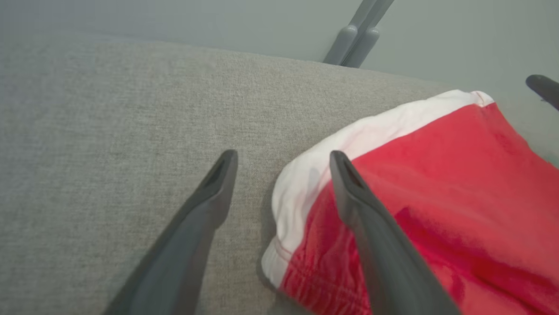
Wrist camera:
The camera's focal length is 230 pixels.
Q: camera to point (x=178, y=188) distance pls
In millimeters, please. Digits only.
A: 119
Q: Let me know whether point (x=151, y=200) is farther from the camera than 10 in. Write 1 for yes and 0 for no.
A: 0
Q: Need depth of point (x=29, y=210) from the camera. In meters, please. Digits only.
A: 0.096
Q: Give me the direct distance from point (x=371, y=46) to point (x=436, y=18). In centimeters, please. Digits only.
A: 14.6
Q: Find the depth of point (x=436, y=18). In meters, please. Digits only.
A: 0.486
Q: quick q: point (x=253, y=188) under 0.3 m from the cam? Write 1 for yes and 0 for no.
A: 1
